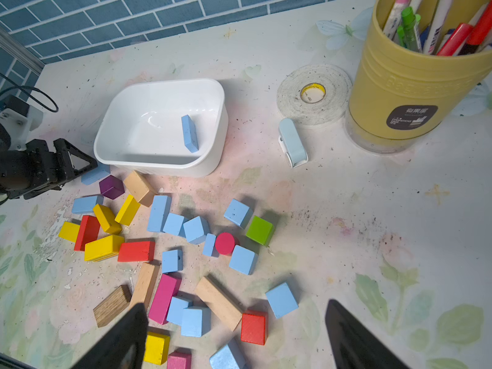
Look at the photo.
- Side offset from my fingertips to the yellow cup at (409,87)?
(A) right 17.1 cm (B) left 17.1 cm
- (A) right 17.1 cm
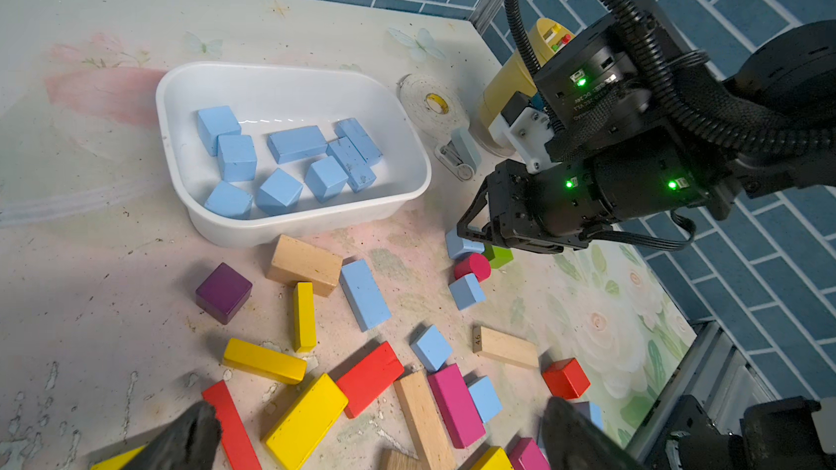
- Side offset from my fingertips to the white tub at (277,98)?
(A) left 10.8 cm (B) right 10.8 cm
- (A) left 10.8 cm
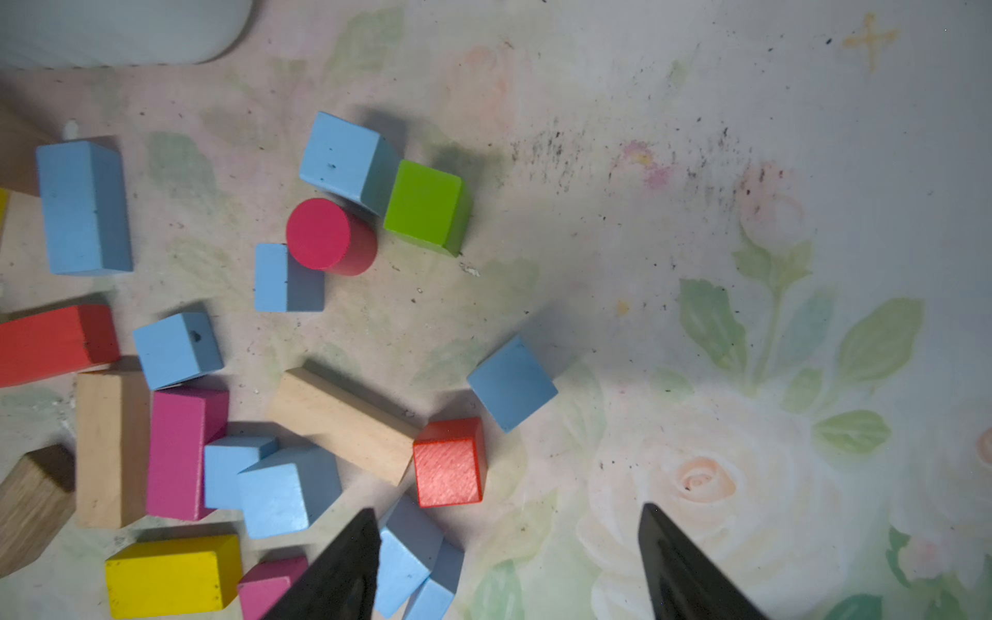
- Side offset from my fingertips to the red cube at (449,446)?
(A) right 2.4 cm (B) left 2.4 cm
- (B) left 2.4 cm
